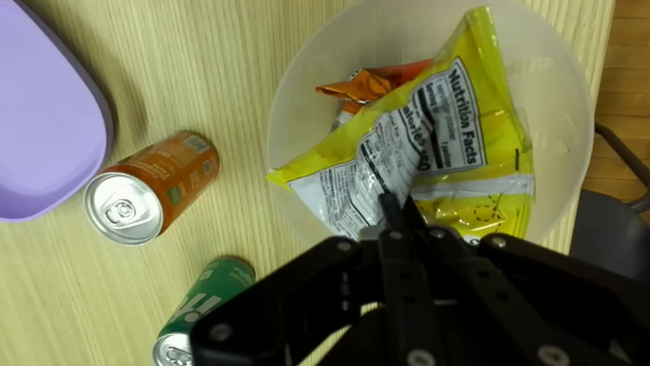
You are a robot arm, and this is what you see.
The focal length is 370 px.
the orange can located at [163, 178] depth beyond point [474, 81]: 11.4 cm
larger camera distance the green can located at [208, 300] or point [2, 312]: Point [2, 312]
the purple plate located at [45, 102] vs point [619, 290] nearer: Point [619, 290]
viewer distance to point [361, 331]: 8.9 cm
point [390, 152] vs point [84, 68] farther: Point [84, 68]
